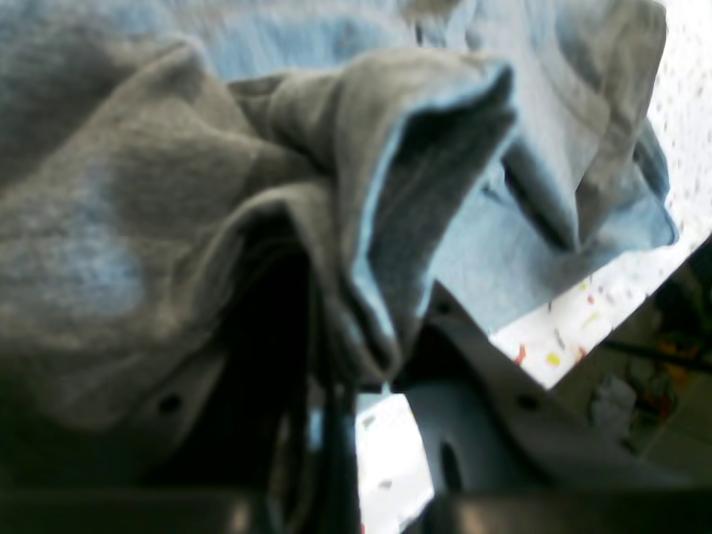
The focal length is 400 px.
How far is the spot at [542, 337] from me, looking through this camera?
29.7 centimeters.
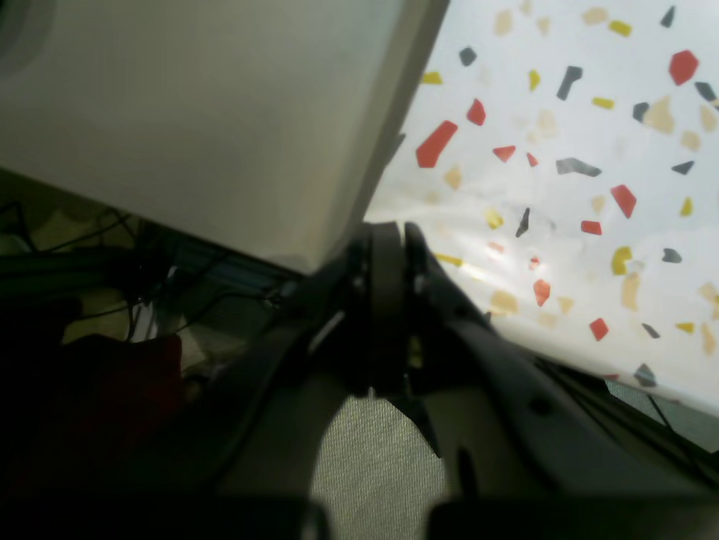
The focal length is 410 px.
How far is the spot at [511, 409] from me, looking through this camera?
6.2 centimeters.
